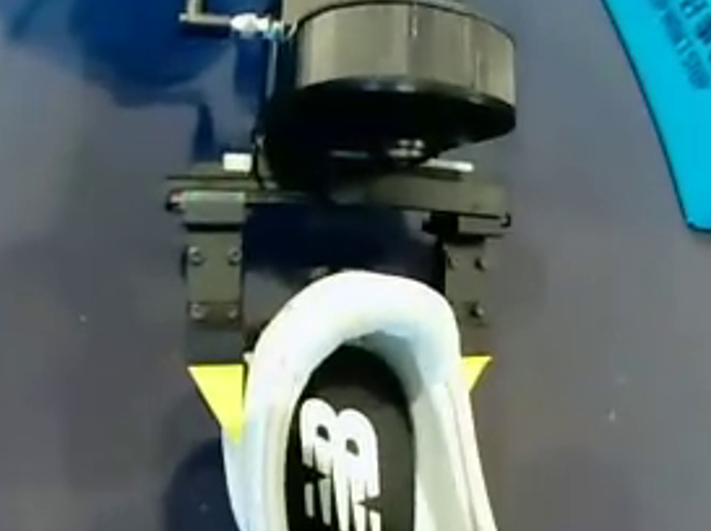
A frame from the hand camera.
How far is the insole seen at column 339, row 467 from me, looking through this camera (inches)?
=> approximately 7.7 in
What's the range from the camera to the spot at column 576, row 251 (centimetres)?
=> approximately 29.8 cm
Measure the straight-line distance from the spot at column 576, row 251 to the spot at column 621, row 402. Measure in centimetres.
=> approximately 8.9 cm
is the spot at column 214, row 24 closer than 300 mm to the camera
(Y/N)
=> Y
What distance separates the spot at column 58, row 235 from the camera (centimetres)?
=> approximately 24.9 cm
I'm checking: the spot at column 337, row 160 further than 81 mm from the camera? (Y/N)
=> Y
